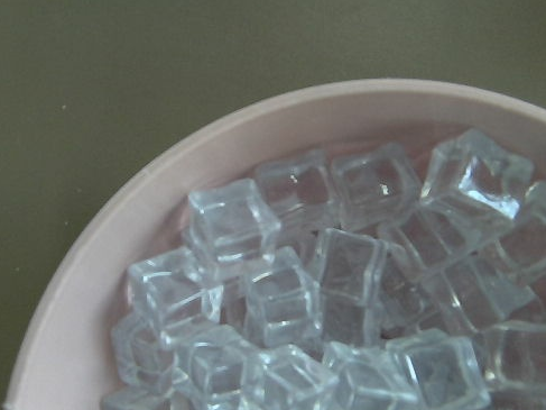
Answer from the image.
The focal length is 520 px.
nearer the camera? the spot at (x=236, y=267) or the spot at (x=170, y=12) spot at (x=236, y=267)
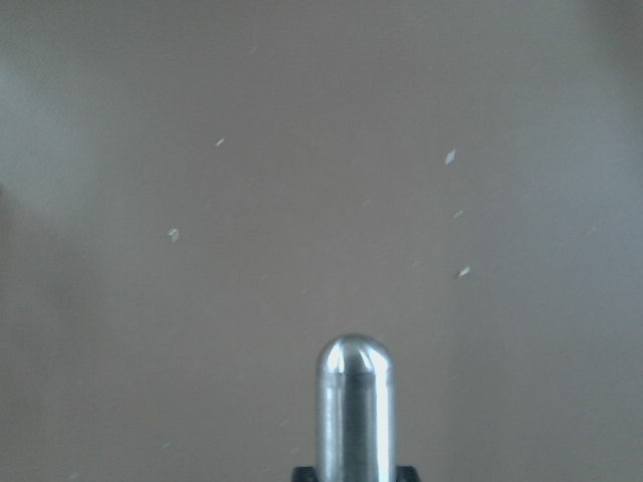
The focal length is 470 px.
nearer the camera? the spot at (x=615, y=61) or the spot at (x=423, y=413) spot at (x=423, y=413)
